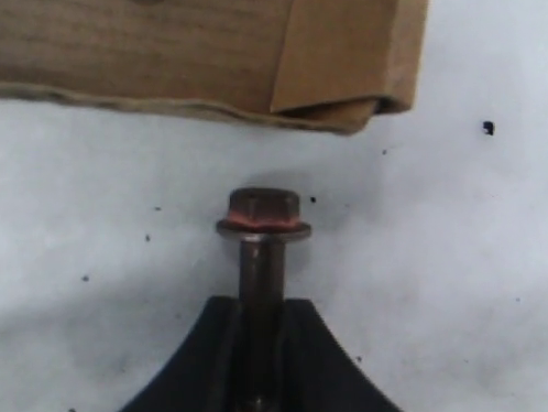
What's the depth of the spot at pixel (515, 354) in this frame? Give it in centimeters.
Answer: 14.8 cm
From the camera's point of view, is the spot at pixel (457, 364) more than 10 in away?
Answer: Nope
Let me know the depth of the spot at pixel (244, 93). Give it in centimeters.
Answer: 11.7 cm
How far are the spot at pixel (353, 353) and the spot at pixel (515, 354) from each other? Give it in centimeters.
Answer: 4.7 cm
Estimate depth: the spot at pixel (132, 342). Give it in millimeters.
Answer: 118 mm
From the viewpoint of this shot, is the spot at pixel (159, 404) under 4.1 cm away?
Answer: Nope
